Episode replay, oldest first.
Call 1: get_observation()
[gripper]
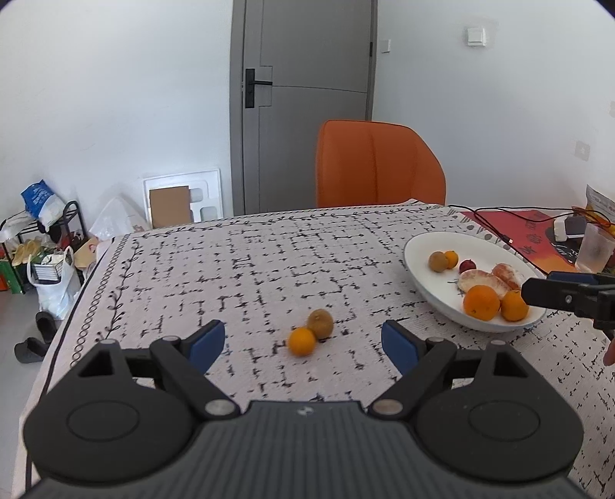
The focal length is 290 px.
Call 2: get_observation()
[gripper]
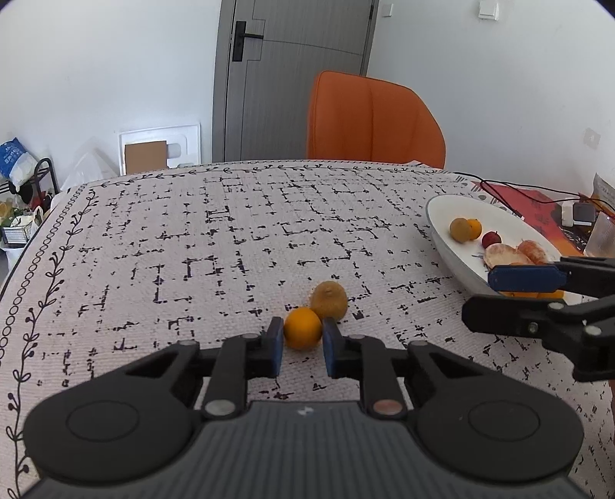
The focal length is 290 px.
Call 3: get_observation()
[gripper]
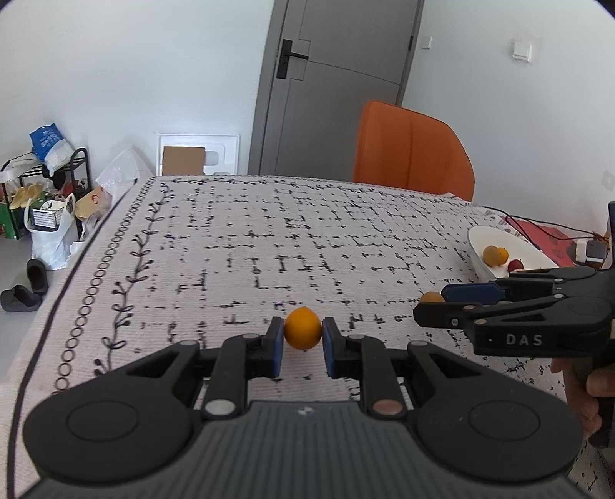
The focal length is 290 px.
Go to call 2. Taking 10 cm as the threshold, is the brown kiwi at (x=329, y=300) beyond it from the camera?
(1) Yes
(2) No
1
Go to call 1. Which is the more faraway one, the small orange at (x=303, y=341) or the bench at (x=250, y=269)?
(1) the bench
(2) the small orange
1
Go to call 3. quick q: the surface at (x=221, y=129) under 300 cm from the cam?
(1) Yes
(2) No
1
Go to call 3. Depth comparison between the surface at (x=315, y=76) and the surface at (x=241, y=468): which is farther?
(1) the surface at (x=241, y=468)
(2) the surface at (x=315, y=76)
2
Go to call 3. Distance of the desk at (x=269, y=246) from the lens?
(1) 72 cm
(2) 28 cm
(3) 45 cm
2
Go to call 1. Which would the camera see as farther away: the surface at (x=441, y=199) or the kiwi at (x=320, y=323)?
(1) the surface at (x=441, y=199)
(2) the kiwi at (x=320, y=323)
1
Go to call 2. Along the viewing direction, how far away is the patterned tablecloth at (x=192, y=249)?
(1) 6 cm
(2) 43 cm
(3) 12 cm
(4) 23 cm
4
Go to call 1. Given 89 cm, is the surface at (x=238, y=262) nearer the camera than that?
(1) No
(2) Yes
2
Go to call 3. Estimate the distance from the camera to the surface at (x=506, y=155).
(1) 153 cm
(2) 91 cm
2
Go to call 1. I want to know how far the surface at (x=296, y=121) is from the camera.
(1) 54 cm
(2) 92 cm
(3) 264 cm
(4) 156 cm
4
